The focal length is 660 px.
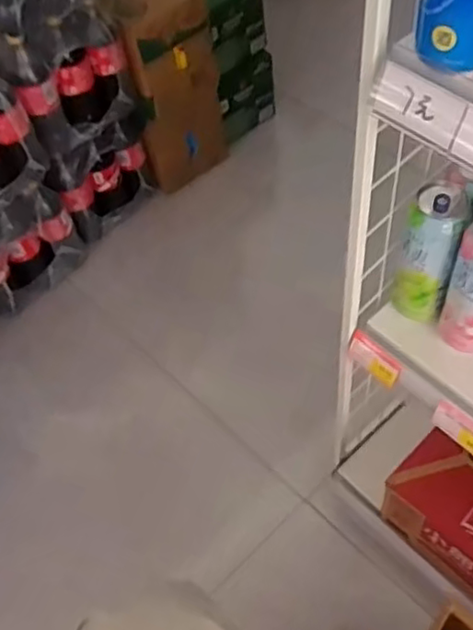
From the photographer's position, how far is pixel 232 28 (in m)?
1.554

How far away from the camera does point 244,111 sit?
1.708m

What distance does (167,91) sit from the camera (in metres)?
1.450

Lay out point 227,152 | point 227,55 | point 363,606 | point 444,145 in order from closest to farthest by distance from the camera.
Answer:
point 444,145, point 363,606, point 227,55, point 227,152

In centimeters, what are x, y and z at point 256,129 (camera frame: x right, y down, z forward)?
(5.7, -49.8, 178.5)

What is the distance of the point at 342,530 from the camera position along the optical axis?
114.7 cm

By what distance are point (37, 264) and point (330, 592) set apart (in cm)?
89.2

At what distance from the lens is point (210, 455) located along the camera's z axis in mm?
1714

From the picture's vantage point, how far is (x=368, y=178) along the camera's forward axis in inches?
22.97

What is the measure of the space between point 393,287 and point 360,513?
0.528 m

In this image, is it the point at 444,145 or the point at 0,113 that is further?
the point at 0,113

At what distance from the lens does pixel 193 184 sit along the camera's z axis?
1707 millimetres

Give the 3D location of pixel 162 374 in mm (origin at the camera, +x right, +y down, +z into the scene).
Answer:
(-182, 151, 1657)

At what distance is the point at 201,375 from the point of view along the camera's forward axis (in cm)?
166.7

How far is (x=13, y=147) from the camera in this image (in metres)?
1.255

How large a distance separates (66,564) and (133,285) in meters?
0.719

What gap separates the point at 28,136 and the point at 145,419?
0.742 m

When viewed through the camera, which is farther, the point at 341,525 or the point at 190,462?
the point at 190,462

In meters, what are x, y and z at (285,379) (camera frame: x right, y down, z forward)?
(0.127, 0.164, 1.652)

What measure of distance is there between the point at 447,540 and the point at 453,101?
0.632 metres

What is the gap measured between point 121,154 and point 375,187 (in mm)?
988

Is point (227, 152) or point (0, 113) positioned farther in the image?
point (227, 152)

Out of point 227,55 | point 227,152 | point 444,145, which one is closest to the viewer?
point 444,145
